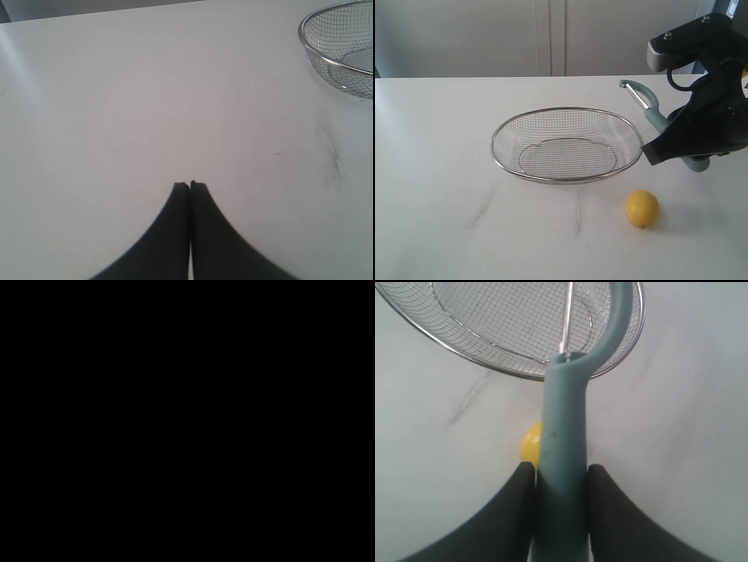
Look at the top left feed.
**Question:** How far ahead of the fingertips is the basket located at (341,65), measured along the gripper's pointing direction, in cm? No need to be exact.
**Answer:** 21

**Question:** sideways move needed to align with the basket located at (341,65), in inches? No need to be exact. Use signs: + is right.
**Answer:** +7

